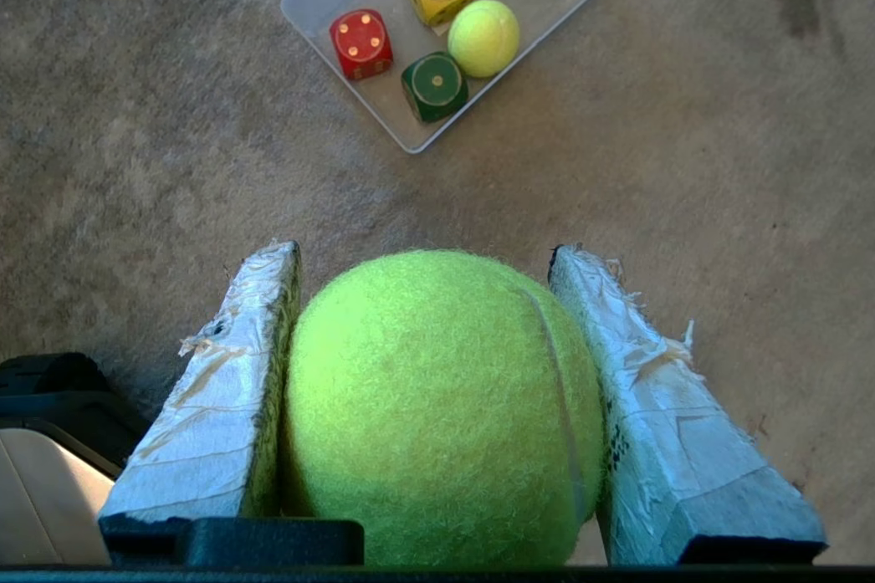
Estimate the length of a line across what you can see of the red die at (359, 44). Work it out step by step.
Real size ~ 5.2 cm
Opposite edges: (335, 51), (389, 36)
Size in the image = sqrt((389 - 335)**2 + (51 - 36)**2) = 56 px
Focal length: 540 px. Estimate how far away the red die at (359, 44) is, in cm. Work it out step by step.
Depth = focal length * real size / size in the image = 540 * 5.2 / 56 = 50.1 cm
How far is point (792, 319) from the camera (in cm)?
56.8
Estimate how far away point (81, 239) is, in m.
0.568
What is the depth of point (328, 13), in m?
0.538
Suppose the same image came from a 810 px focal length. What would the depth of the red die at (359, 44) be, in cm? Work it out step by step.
Depth = focal length * real size / size in the image = 810 * 5.2 / 56 = 75.2 cm
